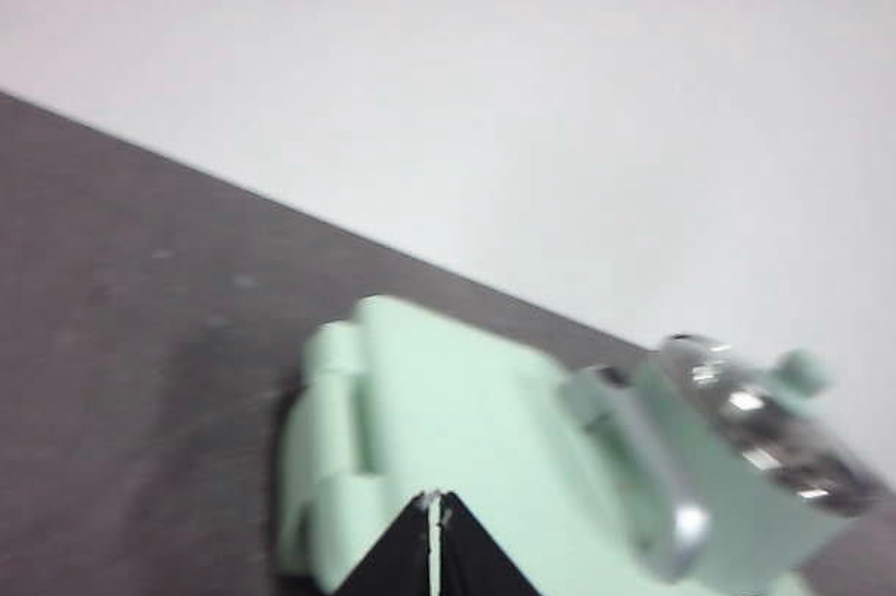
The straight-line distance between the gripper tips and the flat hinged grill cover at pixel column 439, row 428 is nine inches.
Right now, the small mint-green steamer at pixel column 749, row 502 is twelve inches from the gripper tips.
